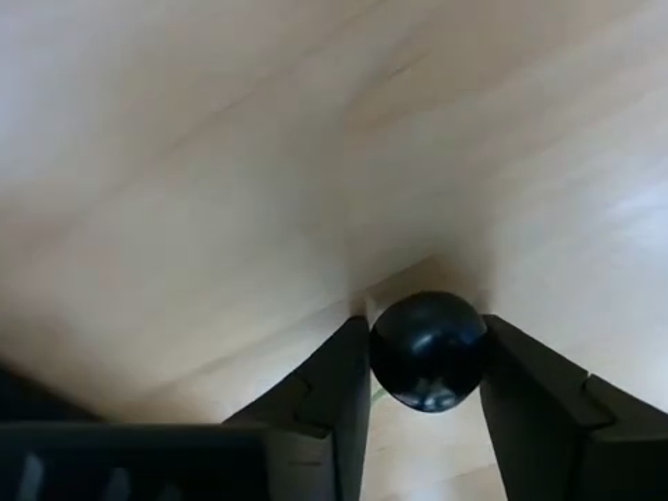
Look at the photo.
From the viewpoint of this photo, the spot at <169, 92> is 7.8cm away.
From the viewpoint of this photo, the spot at <532, 272> is 10.3cm away.
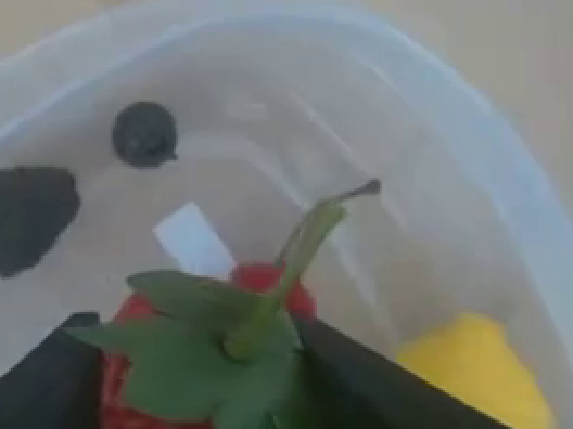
From the viewpoint of this photo, the spot at <1, 406> is 6.9cm away.
From the viewpoint of this photo, the spot at <57, 263> is 16.8cm away.
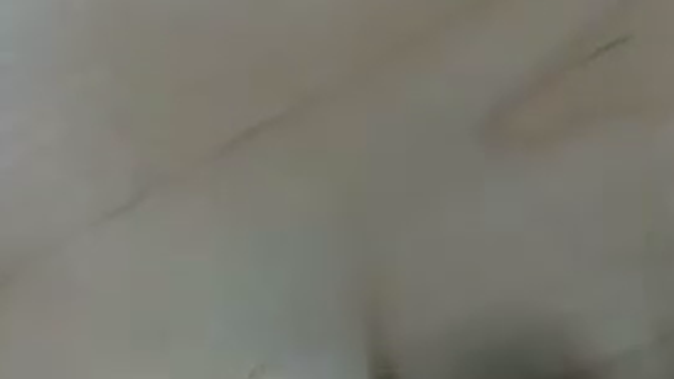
From the viewpoint of this photo, the spot at <166, 15> is 8.4cm away.
From the viewpoint of this photo, the spot at <670, 296> is 9.4cm away.
